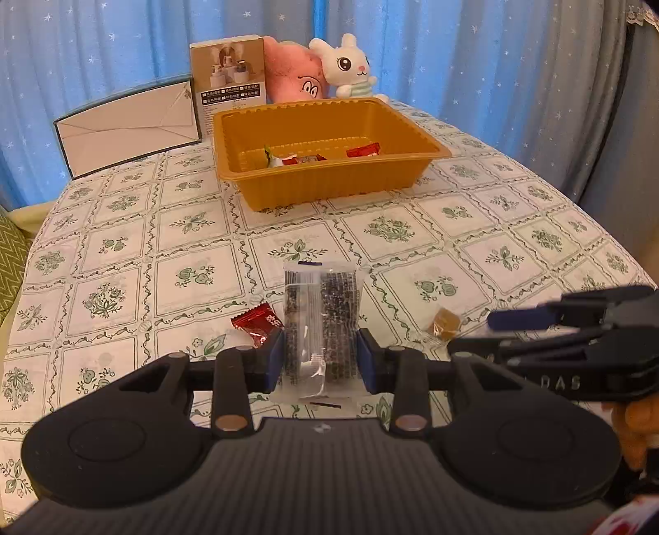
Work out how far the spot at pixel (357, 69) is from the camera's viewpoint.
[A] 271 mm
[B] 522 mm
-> [B]
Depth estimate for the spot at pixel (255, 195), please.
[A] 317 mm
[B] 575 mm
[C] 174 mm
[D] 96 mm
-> [A]
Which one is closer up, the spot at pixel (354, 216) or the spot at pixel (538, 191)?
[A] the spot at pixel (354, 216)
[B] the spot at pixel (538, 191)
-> [A]
